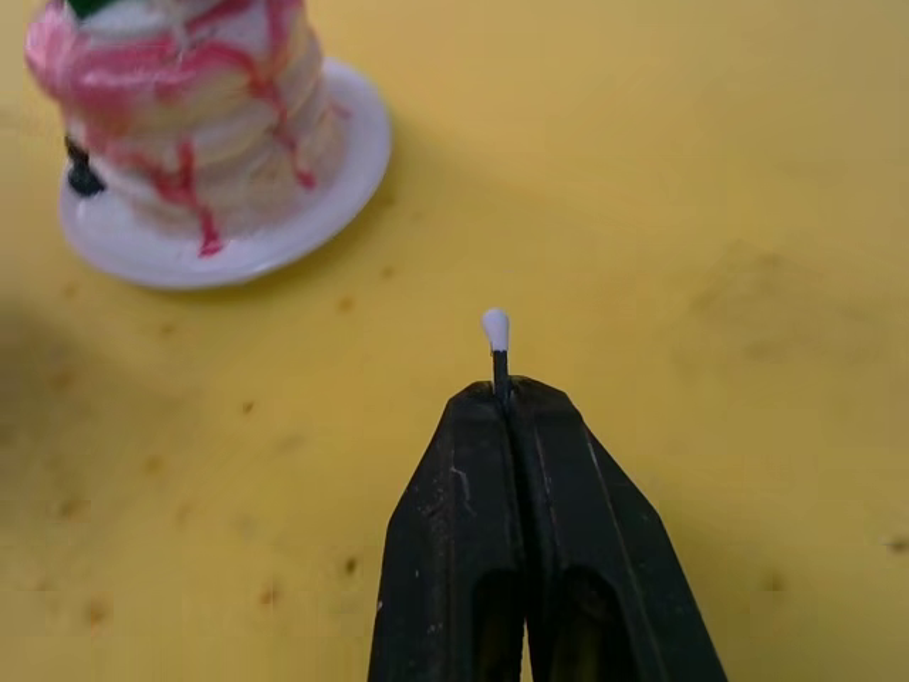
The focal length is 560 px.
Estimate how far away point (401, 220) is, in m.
0.20
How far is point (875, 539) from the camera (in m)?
0.14
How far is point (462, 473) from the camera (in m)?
0.07
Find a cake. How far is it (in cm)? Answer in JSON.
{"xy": [203, 120], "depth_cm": 15.1}
